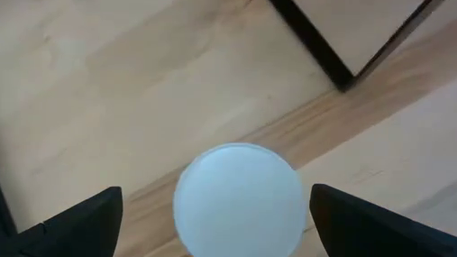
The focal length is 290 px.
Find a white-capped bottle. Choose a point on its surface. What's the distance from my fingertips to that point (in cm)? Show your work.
Where the fingertips would meet: at (216, 199), depth ~ 11.0 cm
White-capped bottle: at (238, 209), depth ~ 10.1 cm
Ahead = object depth - fingertip depth = 10.1 - 11.0 = -0.9 cm
Right of the fingertips ~ 0.7 cm
Down from the fingertips ~ 0.2 cm
Total distance = sqrt(ahead**2 + right**2 + down**2) = sqrt((-0.9)**2 + 0.7**2 + 0.2**2) = 1.2 cm
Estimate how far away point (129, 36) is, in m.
0.193
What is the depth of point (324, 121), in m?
0.164
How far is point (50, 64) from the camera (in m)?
0.200
